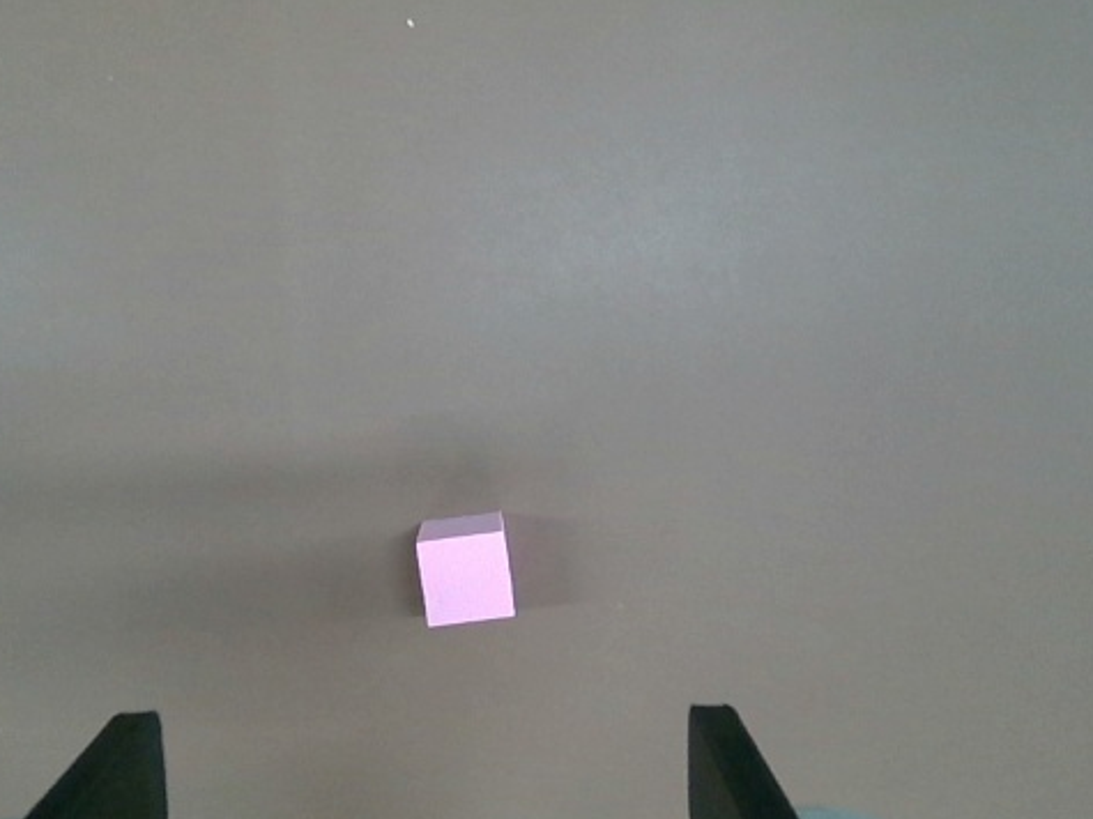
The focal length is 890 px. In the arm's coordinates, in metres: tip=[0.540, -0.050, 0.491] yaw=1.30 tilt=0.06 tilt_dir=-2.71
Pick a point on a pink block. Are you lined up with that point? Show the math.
Pink block: pixel (463, 550)
Going straight down, the gripper lands at: (491, 433)
Offset right in the image ≈ -0.019 m
Offset up in the image ≈ -0.074 m
Image right, in the arm's axes = (cos(yaw), sin(yaw)) = (cos(1.30), sin(1.30)) = (0.267, 0.964)
Image up, in the arm's axes = (-sin(yaw), cos(yaw)) = (-0.964, 0.267)
Move = offset right * image right + offset up * image up = -0.019 * (0.267, 0.964) + (-0.074) * (-0.964, 0.267) = (0.066, -0.038) m
Goal = tip + move = (0.540, -0.050) + (0.066, -0.038) = (0.606, -0.088) m
Distance to move = sqrt(0.066^2 + (-0.038)^2) = 0.076 m
Lined up (within 0.02 m)? 0.076 >= 0.02, so no
